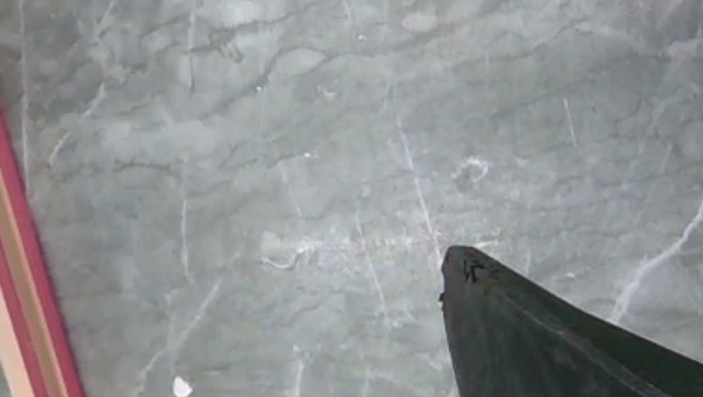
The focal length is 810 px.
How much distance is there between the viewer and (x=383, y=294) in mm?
262

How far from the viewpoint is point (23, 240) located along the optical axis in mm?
313

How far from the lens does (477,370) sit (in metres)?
0.131

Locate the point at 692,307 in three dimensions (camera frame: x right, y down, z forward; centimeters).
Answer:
(8.8, 2.8, 22.7)

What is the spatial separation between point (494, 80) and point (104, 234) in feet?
0.525

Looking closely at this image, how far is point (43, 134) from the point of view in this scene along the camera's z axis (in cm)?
29.7

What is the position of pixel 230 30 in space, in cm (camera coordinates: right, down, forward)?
(-3.9, -5.3, 25.0)

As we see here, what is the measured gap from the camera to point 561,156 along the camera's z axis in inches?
8.89

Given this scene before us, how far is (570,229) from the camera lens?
0.762 ft

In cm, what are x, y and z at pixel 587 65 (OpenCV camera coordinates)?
(5.9, -3.4, 21.5)

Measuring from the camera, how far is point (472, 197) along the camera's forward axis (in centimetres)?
24.0

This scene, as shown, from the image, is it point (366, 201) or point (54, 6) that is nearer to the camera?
point (366, 201)

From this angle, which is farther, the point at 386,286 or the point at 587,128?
the point at 386,286

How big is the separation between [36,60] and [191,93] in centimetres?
7.0

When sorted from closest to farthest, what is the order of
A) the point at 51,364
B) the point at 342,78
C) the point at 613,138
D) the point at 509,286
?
the point at 509,286 → the point at 613,138 → the point at 342,78 → the point at 51,364

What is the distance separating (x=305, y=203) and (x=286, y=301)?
3.8 centimetres

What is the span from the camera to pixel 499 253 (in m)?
0.242

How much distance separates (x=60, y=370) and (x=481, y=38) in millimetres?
221

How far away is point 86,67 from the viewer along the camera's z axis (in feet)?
0.914

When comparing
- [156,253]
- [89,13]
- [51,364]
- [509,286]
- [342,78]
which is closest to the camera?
[509,286]

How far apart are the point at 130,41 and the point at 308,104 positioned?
2.72 inches

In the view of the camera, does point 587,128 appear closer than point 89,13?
Yes
